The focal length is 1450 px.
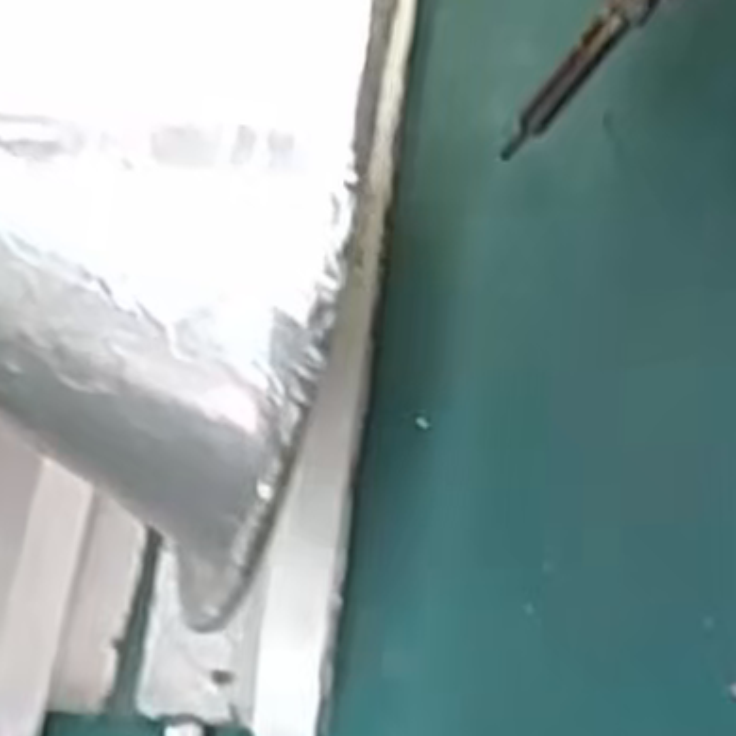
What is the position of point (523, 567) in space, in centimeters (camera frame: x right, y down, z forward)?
(4.3, 5.4, 40.4)

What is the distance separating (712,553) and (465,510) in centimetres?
7.2

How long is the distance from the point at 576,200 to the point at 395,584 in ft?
0.389

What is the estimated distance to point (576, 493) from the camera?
41.0 cm

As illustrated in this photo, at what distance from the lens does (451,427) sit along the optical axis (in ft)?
1.330

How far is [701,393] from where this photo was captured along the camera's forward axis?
418 millimetres

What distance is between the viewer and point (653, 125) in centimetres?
42.5

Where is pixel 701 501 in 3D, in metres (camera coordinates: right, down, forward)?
(0.095, 0.038, 0.413)

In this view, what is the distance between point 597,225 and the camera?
418 millimetres

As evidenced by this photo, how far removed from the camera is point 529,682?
0.395 meters

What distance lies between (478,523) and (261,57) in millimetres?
170

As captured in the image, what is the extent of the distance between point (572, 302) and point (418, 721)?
0.120 m

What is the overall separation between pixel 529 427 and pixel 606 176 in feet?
0.253

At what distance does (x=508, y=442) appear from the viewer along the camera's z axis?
16.07 inches

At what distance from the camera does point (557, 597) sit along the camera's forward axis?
0.403 meters

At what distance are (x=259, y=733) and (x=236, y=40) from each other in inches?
7.31

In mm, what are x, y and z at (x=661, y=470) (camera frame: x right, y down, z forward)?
(84, 30, 414)

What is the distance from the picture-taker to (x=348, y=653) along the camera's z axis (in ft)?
1.283
